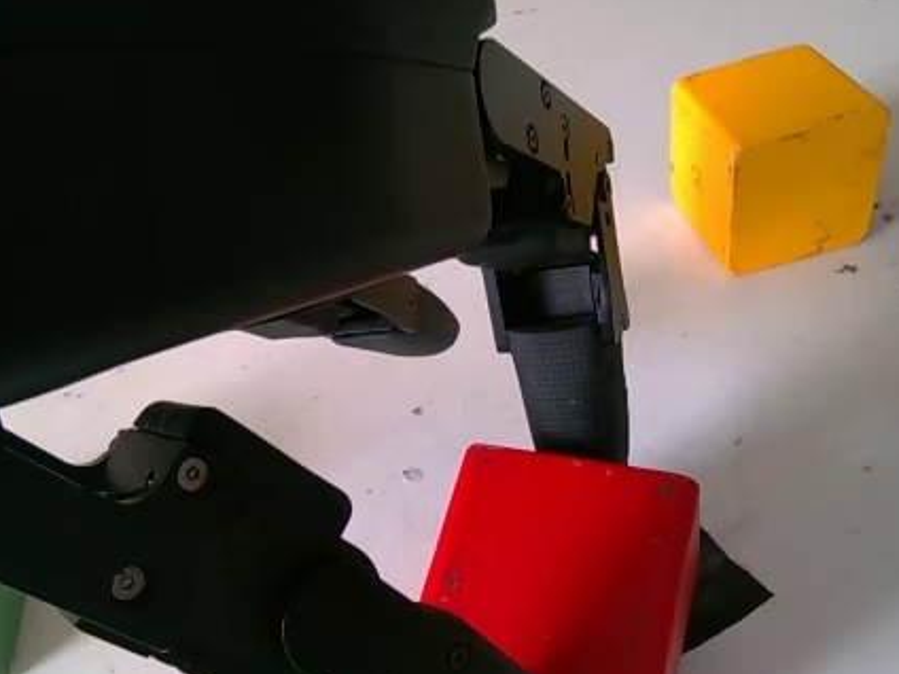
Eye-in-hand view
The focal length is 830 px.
**How wide is the yellow block from the gripper's point of view?
[A] 11 cm
[B] 8 cm
[C] 4 cm
[D] 6 cm**
D

